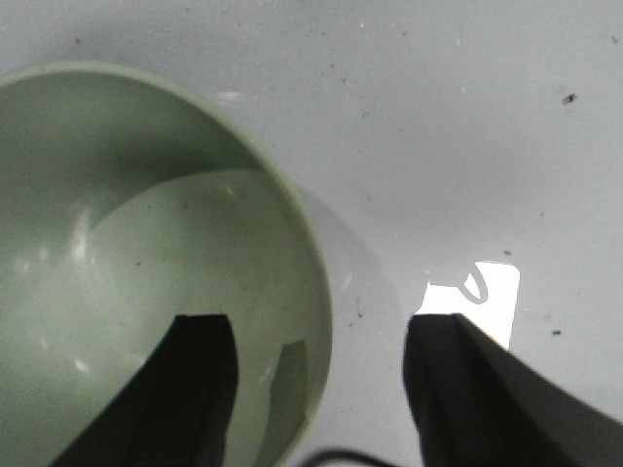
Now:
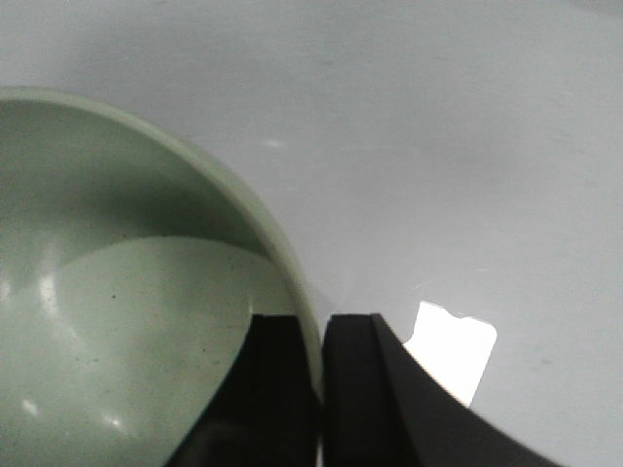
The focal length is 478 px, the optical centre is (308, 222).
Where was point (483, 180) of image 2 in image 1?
[268, 130]
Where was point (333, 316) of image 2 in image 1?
on the gripper
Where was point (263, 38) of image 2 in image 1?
[16, 28]
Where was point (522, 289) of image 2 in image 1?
[337, 237]
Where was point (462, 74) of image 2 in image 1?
[220, 21]
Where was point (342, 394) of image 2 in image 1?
on the gripper
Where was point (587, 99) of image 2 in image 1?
[352, 19]
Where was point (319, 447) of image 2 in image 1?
on the gripper
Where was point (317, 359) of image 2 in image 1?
on the gripper
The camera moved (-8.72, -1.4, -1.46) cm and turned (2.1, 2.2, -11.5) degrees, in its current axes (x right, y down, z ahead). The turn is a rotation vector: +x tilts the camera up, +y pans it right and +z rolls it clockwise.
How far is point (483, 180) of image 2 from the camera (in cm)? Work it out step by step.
Same point in image 1: (268, 130)
Lens distortion: small
Without the rotation = (268, 130) rotated by (-2.1, -2.2, 11.5) degrees = (267, 140)
Parallax in x = 267 - 483 = -216 px
Pixels from centre = 267 - 308 = -41 px
Depth = (focal length * move right - pixels from centre * move ahead) / parallax = (478 * (-8.72) - (-41) * (-1.46)) / (-216) = (-4168.16 - 59.86) / (-216) = -4228.02 / (-216) = 19.6 cm
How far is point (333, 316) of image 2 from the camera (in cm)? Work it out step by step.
Same point in image 1: it moves with the camera, so can't triangulate
Depth ~ 11.4 cm
